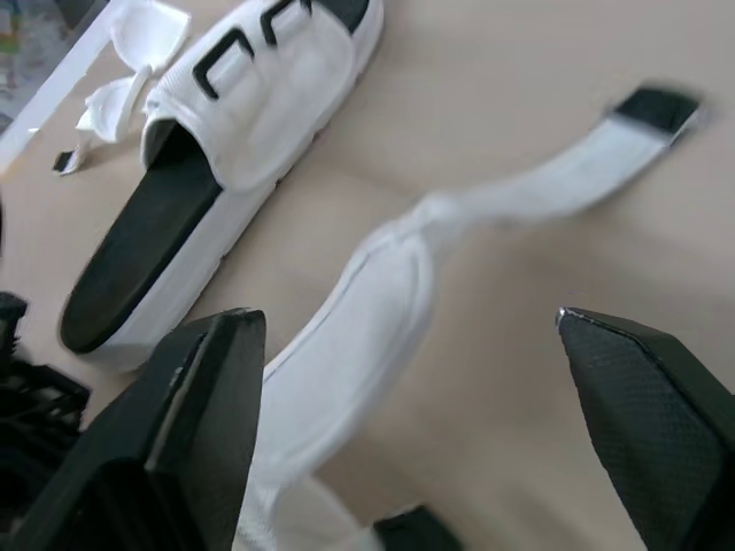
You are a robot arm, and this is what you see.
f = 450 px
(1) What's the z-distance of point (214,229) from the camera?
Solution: 8.6 in
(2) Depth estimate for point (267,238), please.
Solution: 9.0 in
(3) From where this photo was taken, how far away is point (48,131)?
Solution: 17.7 in
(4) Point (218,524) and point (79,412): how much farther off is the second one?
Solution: 4.8 in
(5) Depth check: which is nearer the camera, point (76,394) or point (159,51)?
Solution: point (76,394)
